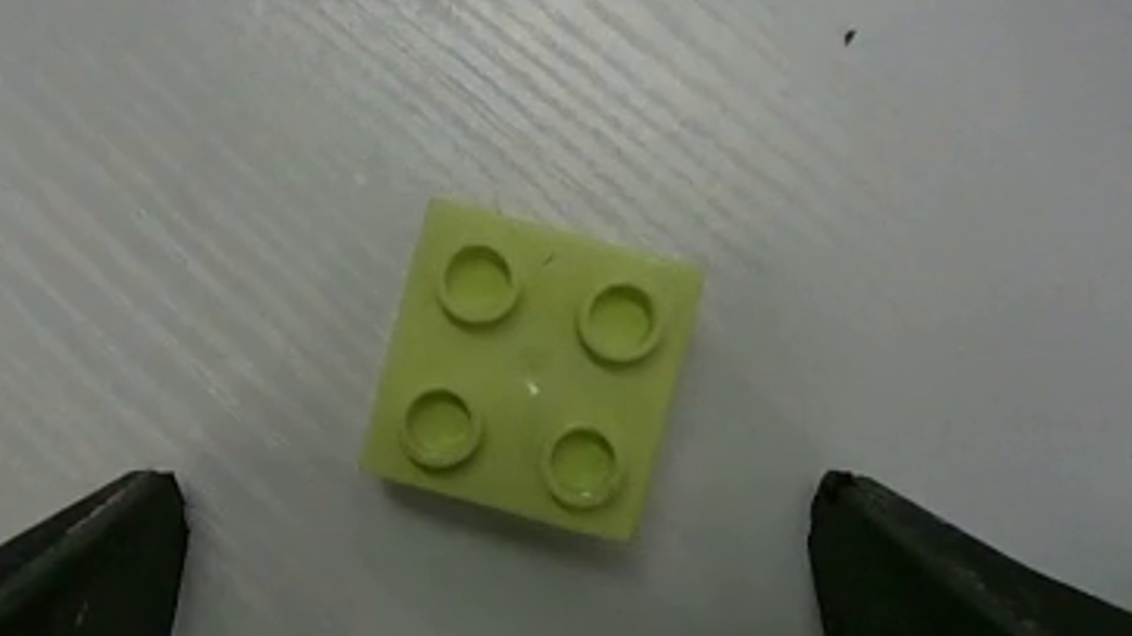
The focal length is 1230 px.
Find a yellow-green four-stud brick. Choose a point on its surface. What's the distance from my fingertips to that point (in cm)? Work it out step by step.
Where the fingertips would meet: at (491, 501), depth ≈ 14.9 cm
Yellow-green four-stud brick: at (528, 403), depth ≈ 13.3 cm
Ahead = object depth − fingertip depth = 13.3 − 14.9 = -1.6 cm
Right of the fingertips ≈ 0.4 cm
Down from the fingertips ≈ -1.3 cm
Distance = √(ahead² + right² + down²) = √((-1.6)² + 0.4² + (-1.3)²) = 2.1 cm
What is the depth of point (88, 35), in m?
0.153
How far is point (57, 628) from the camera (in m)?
0.110
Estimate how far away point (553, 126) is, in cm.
15.2
